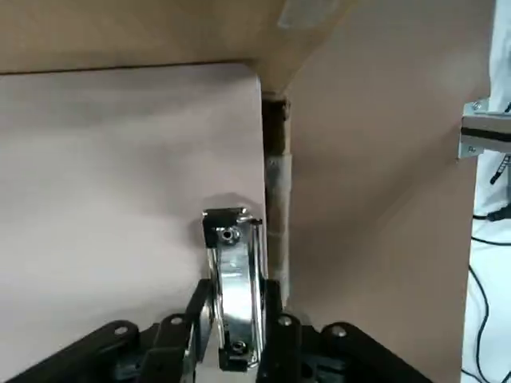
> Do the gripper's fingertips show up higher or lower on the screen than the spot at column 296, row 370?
Higher
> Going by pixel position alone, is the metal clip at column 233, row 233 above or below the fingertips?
Above
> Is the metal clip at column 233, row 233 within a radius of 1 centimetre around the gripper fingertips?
No
